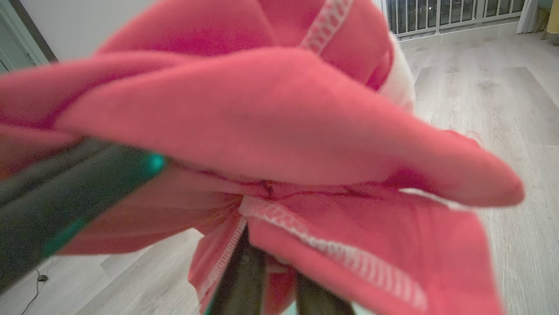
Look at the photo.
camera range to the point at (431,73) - 198 centimetres
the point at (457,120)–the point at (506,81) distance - 71 centimetres
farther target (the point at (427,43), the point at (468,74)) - The point at (427,43)
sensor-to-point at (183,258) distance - 88 centimetres
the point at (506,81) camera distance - 143 centimetres
